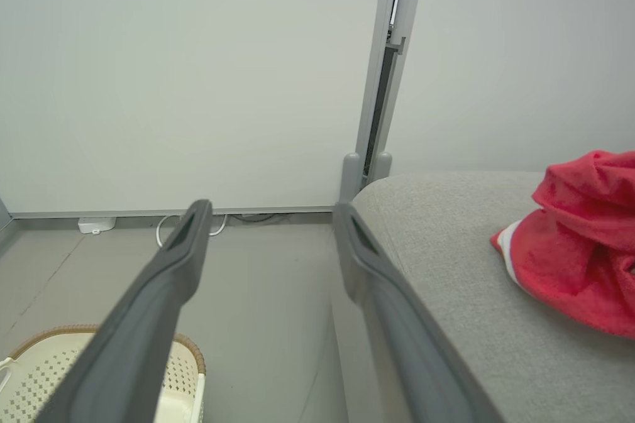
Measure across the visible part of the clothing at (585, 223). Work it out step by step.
True size ≈ 12.2 cm
Opposite edges: (585, 155), (585, 324)
Size in the image = 324 - 155 = 169 px
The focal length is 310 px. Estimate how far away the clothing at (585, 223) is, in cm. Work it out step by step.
Depth = focal length · true size / size in the image = 310 · 12.2 / 169 = 22.4 cm
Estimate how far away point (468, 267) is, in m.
0.296
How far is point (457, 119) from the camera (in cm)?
71.2
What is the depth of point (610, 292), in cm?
20.3
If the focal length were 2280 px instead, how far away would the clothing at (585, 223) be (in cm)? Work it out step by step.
Depth = focal length · true size / size in the image = 2280 · 12.2 / 169 = 164.6 cm
